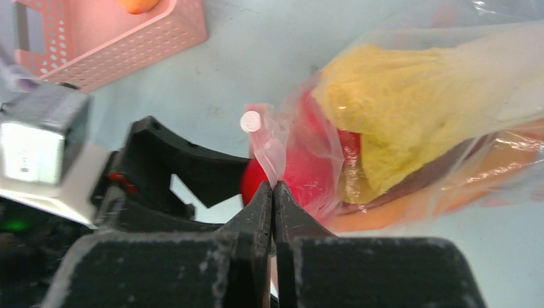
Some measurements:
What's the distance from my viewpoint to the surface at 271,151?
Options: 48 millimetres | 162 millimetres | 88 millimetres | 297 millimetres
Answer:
162 millimetres
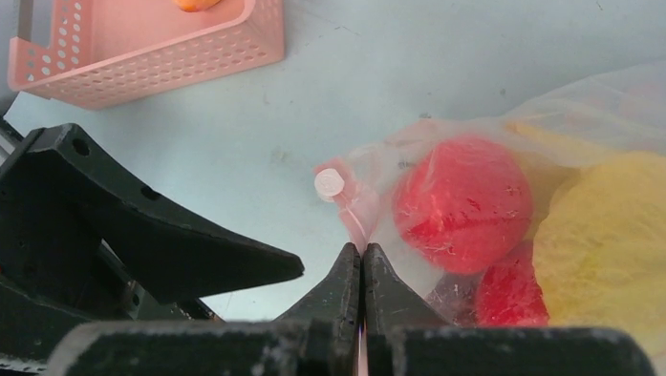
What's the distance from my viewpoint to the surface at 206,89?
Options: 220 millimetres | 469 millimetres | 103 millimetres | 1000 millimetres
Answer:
469 millimetres
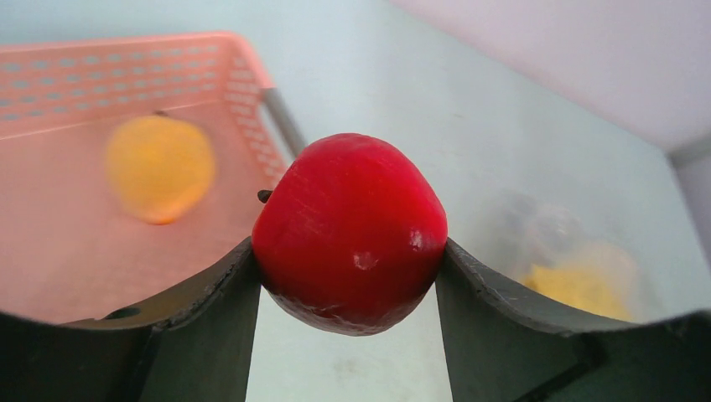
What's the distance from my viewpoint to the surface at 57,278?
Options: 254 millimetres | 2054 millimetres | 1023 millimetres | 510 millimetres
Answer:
254 millimetres
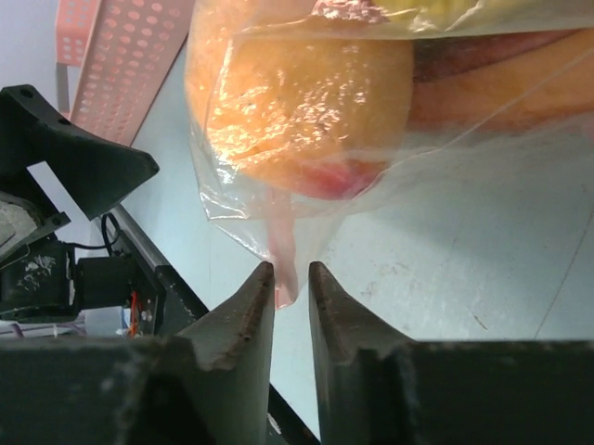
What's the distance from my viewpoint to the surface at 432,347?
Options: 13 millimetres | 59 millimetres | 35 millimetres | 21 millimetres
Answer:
35 millimetres
